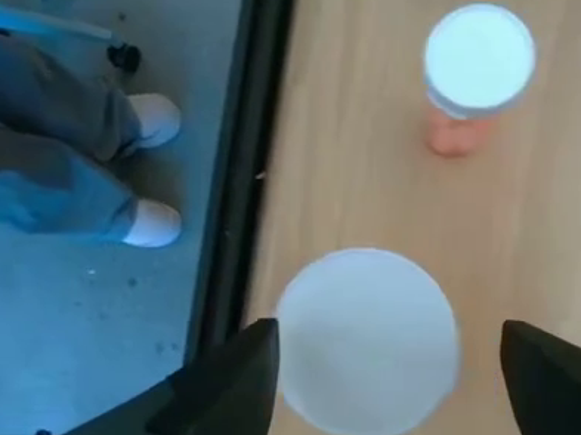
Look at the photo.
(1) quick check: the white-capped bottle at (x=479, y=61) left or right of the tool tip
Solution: right
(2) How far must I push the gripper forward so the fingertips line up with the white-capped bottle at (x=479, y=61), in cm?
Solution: about 2.7 centimeters
